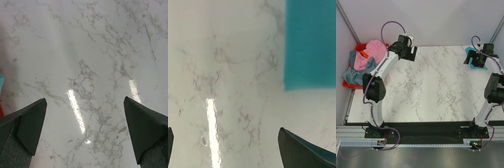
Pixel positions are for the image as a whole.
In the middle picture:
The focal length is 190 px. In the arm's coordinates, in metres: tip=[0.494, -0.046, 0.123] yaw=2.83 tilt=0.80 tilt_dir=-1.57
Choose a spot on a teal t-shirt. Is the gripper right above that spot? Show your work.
Teal t-shirt: at (334, 40)
Where the gripper would land: (249, 115)
Error right in the picture ≈ 0.095 m
Error up in the picture ≈ 0.086 m
Picture right, in the arm's axes = (cos(yaw), sin(yaw)) = (cos(2.83), sin(2.83)) = (-0.952, 0.307)
Picture up, in the arm's axes = (-sin(yaw), cos(yaw)) = (-0.307, -0.952)
Move = error right × picture right + error up × picture up = 0.095 × (-0.952, 0.307) + 0.086 × (-0.307, -0.952) = (-0.117, -0.053) m
Target = tip + move = (0.494, -0.046) + (-0.117, -0.053) = (0.377, -0.099) m
Length of the move = √((-0.117)² + (-0.053)²) = 0.128 m
Lined up (within 0.02 m)? 0.128 ≥ 0.02, so no
